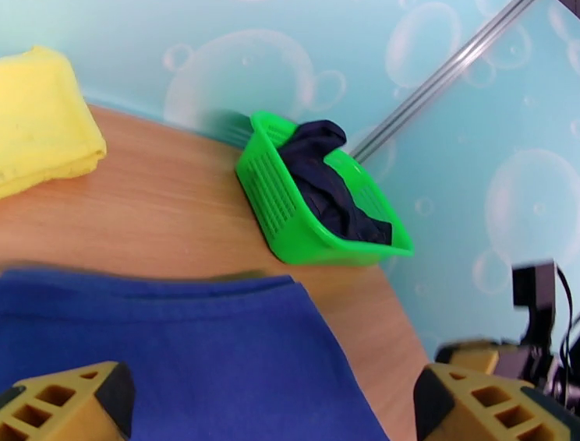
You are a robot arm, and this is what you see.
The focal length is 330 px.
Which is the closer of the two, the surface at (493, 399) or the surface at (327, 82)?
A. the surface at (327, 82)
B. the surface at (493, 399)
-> B.
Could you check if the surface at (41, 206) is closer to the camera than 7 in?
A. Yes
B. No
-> B.
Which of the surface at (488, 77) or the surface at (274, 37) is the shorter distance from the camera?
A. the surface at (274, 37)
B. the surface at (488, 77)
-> A.
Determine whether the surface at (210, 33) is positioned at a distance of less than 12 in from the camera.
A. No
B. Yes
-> A.
